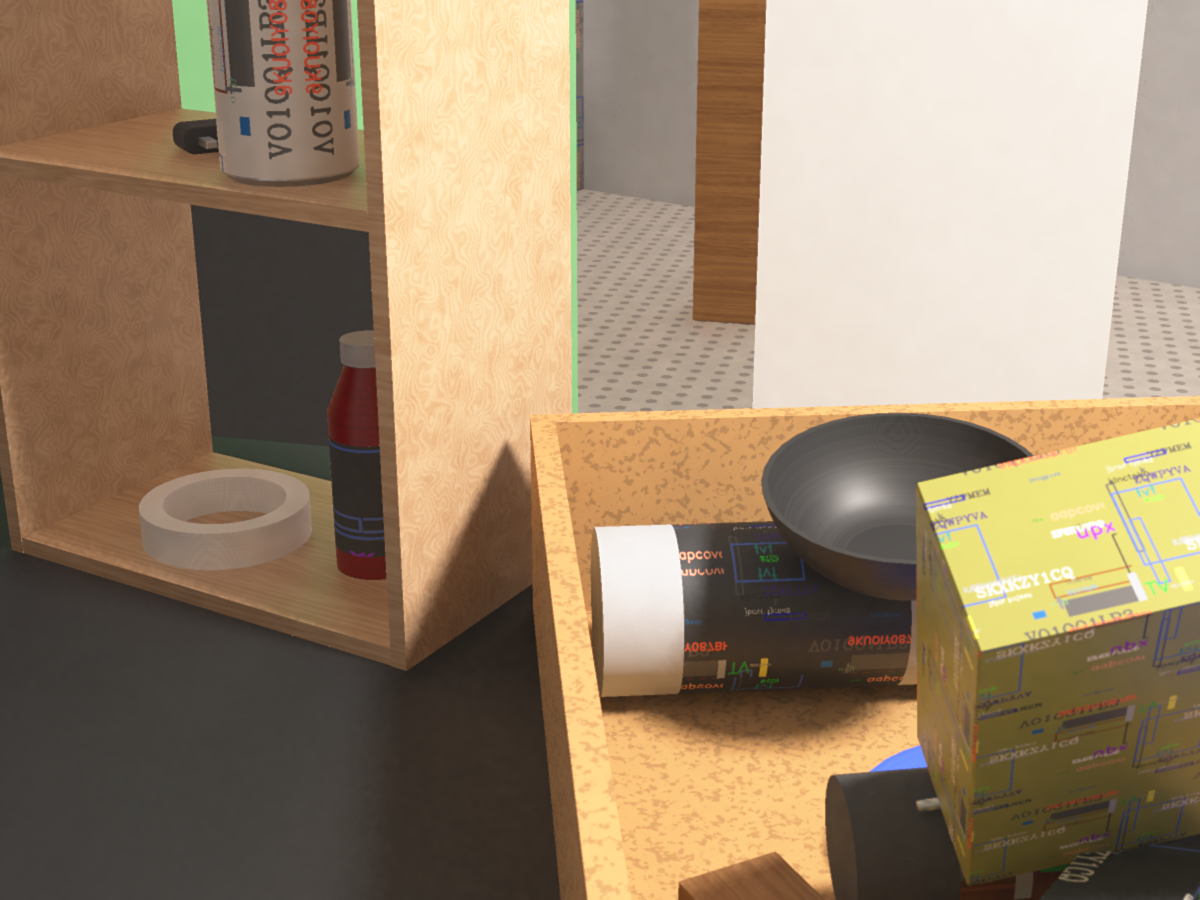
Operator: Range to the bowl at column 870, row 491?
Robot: Approx. 86.8cm
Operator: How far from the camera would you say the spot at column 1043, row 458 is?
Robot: Approx. 53.2cm
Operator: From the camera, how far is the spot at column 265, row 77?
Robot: Approx. 85.0cm
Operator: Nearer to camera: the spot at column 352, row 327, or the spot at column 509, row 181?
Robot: The spot at column 509, row 181
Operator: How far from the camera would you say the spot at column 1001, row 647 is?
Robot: Approx. 49.3cm
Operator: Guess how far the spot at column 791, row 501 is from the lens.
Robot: Approx. 84.2cm
